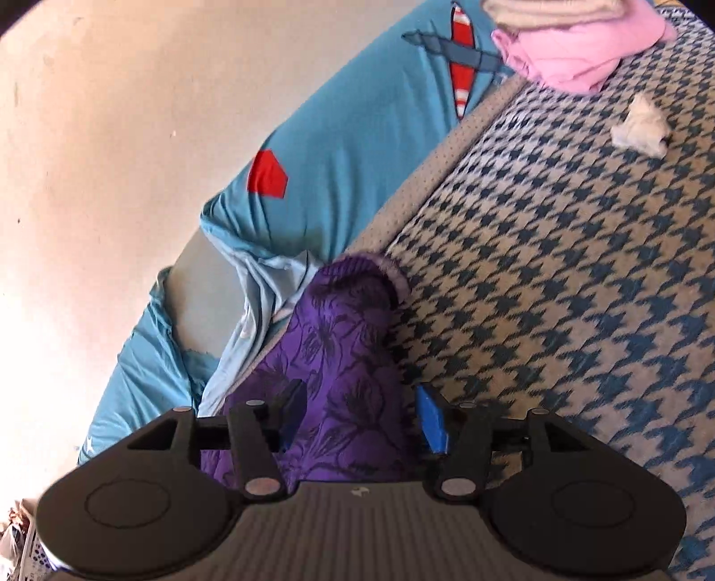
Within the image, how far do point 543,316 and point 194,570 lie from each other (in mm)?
190

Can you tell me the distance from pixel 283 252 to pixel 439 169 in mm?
194

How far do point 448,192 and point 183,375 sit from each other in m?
0.37

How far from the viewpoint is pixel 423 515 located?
4.9 cm

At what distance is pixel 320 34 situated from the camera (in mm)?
351

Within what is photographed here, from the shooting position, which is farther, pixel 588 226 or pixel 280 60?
pixel 280 60

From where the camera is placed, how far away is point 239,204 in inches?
13.71

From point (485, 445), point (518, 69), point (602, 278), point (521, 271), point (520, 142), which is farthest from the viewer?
point (518, 69)

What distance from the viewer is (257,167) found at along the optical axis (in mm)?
347

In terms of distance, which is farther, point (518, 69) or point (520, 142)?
point (518, 69)

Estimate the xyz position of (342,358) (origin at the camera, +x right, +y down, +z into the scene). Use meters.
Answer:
(-0.009, 0.026, 0.185)

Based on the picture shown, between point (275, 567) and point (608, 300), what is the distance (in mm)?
181

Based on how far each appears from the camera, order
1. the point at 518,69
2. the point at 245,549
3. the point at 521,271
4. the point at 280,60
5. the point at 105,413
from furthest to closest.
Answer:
the point at 105,413 → the point at 280,60 → the point at 518,69 → the point at 521,271 → the point at 245,549

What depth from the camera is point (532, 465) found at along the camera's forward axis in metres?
0.06

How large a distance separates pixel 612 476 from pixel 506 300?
0.16 m

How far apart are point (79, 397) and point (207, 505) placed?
25.36 inches

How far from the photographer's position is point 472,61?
0.33 metres

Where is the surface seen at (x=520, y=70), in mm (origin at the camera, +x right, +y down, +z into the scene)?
(204, -306, 304)

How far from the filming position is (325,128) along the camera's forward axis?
33.9 centimetres

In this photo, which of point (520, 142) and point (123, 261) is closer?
point (520, 142)

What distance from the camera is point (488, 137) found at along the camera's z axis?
306 mm

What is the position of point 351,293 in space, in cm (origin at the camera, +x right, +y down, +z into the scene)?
(-0.6, -1.2, 22.0)

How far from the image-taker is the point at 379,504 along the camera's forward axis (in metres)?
0.05
